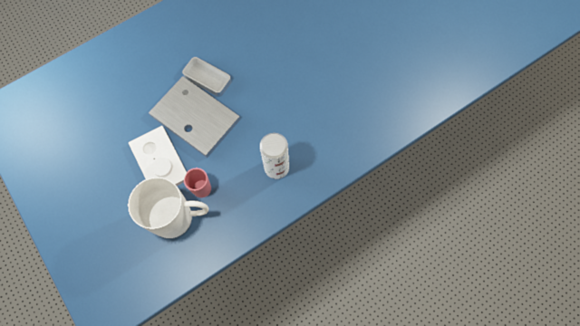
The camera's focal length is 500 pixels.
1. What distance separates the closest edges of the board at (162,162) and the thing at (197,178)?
approx. 1.4cm
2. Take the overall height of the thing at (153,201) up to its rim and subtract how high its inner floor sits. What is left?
approx. 11.5cm
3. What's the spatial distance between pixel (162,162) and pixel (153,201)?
approx. 8.4cm
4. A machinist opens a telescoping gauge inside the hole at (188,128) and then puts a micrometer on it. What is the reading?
approx. 1.9cm
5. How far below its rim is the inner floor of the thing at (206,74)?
approx. 1.8cm
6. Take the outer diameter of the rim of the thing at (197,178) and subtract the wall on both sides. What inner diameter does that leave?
approx. 4.3cm
